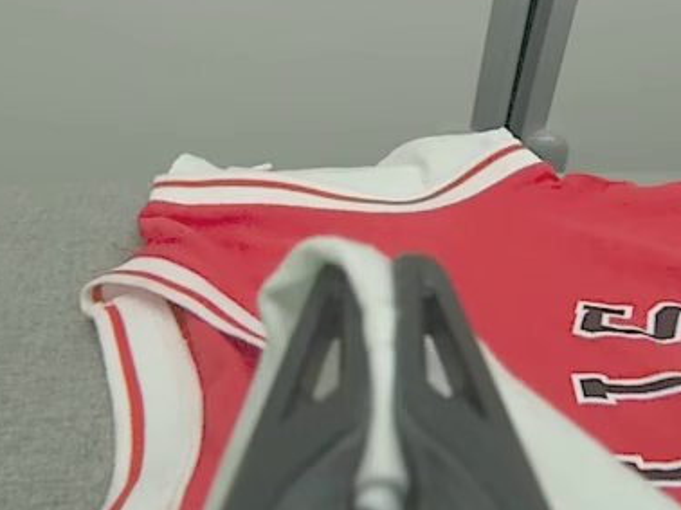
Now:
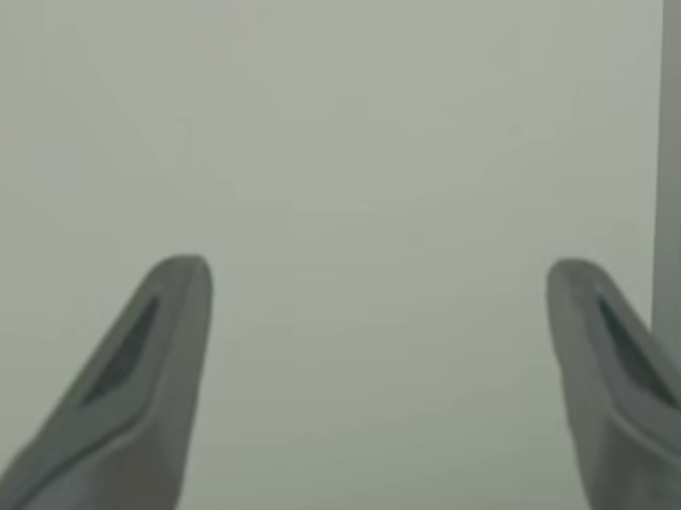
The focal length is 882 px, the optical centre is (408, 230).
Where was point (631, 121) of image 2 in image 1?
out of view
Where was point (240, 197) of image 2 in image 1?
out of view
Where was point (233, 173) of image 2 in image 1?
out of view
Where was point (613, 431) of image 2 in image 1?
on the gripper
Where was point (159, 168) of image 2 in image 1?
out of view
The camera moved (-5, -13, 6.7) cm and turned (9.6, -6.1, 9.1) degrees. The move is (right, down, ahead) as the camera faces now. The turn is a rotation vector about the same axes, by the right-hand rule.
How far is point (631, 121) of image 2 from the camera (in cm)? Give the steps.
Same point in image 1: out of view, so can't triangulate
Depth by eye ≈ 52.2 cm
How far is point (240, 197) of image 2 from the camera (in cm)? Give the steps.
Same point in image 1: out of view, so can't triangulate
Depth by eye ≈ 49.9 cm
